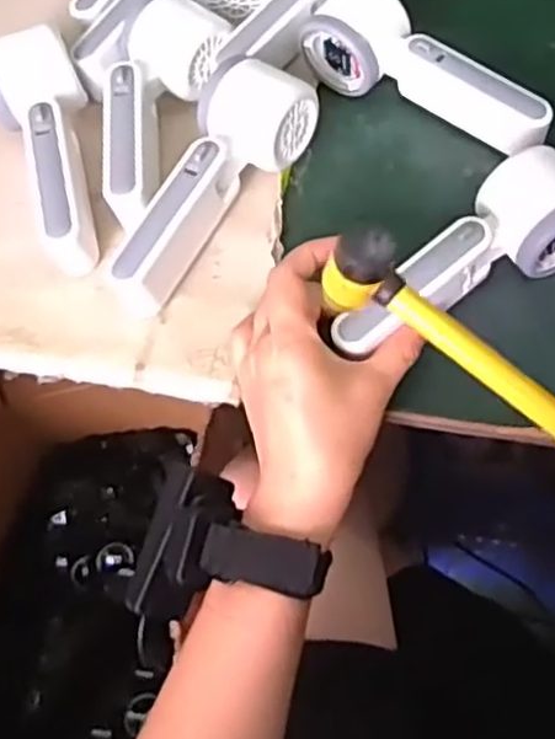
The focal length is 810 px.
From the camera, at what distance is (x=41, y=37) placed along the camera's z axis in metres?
0.499

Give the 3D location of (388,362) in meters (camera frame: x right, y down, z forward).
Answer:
(0.057, -0.004, 0.414)

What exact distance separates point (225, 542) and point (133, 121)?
0.247 meters

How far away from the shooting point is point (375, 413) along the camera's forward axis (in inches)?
16.00

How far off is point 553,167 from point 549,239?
0.132 feet

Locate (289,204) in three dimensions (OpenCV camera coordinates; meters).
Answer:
(0.007, -0.102, 0.495)

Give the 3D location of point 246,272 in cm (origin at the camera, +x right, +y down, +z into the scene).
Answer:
(-1.8, -5.8, 47.9)

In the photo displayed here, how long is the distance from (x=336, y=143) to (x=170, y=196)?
0.124 metres

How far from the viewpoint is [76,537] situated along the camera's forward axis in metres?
1.009

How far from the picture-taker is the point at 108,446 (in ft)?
3.472

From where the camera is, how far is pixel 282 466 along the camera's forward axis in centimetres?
40.2

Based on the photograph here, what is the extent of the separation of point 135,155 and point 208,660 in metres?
0.268

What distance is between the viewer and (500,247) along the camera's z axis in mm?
433

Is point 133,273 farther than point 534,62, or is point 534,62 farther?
point 534,62

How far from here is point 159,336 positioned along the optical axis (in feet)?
1.534

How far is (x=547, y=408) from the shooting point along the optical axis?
0.323m

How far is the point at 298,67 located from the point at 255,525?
30.1 centimetres

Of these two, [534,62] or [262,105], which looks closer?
[262,105]

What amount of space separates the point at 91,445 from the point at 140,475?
0.071 metres

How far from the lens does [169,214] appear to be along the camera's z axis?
45.3 centimetres

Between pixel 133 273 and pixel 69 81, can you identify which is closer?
pixel 133 273
